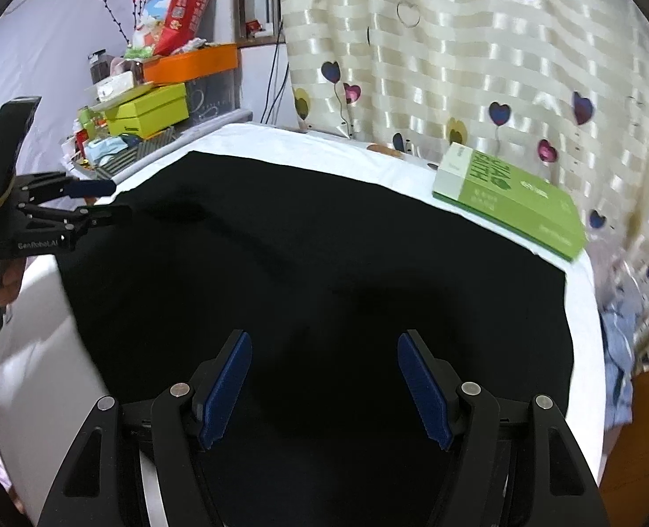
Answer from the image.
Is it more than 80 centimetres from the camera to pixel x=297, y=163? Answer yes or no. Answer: no
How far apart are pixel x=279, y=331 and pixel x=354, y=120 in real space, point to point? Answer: about 46.1 centimetres
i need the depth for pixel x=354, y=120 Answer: about 49.2 centimetres
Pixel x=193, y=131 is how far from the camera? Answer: about 56.5 centimetres
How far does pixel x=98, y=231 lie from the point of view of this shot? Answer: about 27.2 centimetres
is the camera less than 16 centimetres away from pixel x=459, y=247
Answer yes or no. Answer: no
